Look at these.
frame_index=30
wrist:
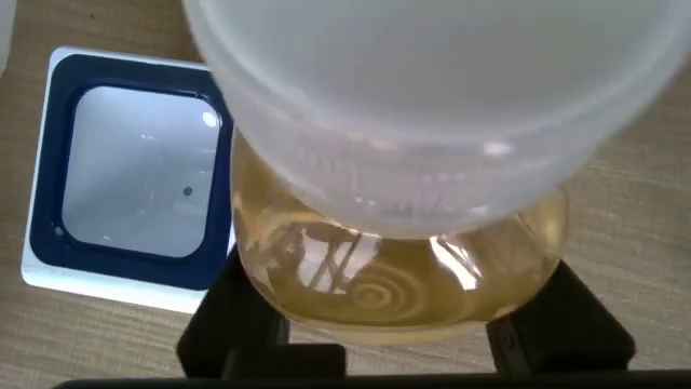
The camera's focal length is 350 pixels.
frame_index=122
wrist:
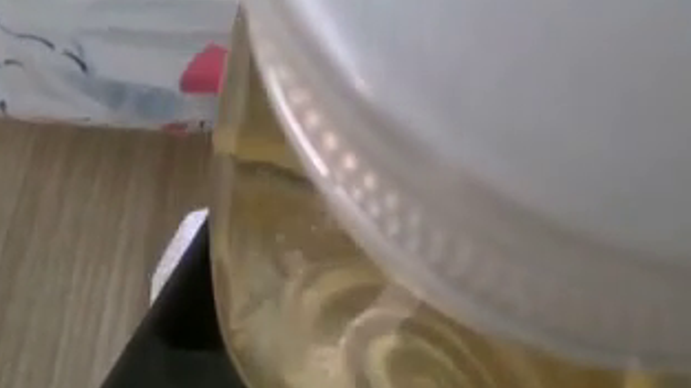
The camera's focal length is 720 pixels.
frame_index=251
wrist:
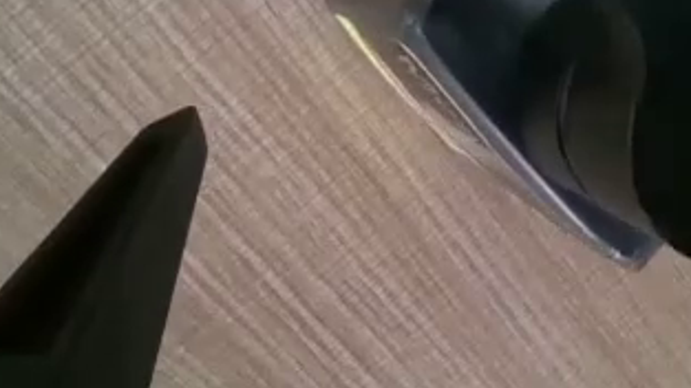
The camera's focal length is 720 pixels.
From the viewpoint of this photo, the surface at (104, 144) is 18.2 cm away.
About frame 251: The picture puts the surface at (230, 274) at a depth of 19.5 cm.
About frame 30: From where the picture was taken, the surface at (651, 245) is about 17.6 cm away.
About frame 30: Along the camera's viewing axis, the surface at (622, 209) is 17.9 cm out.
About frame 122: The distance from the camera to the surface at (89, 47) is 28.6 cm.
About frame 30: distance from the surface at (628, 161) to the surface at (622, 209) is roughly 2.6 cm
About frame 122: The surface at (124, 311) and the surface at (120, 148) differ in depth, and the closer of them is the surface at (124, 311).
